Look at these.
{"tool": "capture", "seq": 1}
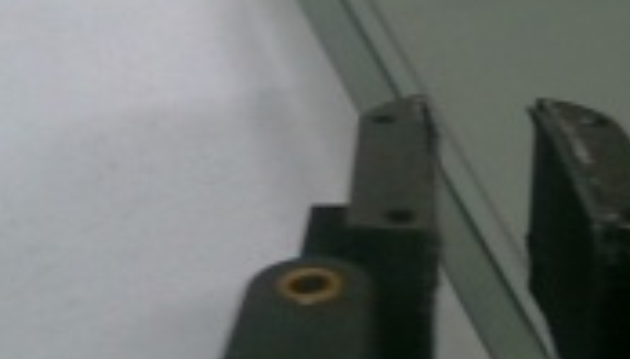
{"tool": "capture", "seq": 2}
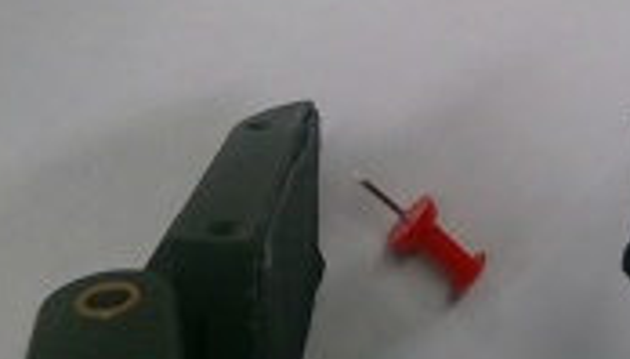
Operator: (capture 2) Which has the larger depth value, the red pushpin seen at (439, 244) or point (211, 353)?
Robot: The red pushpin seen at (439, 244).
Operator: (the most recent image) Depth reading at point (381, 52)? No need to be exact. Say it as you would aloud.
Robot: Twelve centimetres.
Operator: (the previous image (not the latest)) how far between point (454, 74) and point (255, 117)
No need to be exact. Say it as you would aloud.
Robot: Five centimetres.
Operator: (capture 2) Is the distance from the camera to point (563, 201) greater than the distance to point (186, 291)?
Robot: Yep.
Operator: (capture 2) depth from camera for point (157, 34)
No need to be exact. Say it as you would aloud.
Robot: Twelve centimetres.
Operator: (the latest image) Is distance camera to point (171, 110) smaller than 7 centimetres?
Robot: Nope.
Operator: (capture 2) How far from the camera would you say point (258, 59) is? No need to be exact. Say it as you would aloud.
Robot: Twelve centimetres.
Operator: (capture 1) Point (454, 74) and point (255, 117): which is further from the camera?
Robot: Point (454, 74).
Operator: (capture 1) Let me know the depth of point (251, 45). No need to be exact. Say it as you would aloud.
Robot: Fifteen centimetres.
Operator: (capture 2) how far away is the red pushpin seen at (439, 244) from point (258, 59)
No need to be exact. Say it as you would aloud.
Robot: Four centimetres.
